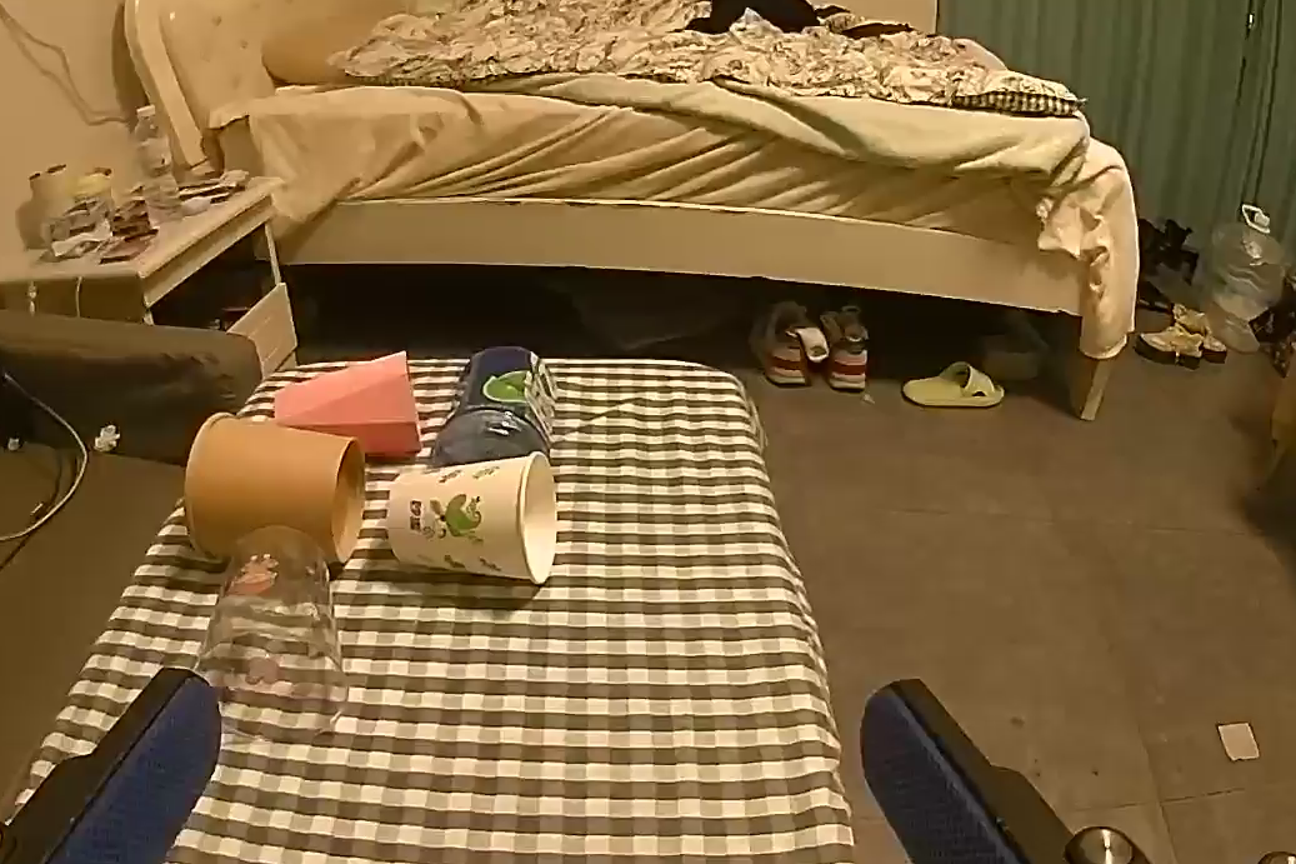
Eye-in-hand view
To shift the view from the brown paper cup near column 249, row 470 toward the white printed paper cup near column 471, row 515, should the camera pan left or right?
Right.
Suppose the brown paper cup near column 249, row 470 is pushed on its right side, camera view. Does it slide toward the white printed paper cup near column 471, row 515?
No.
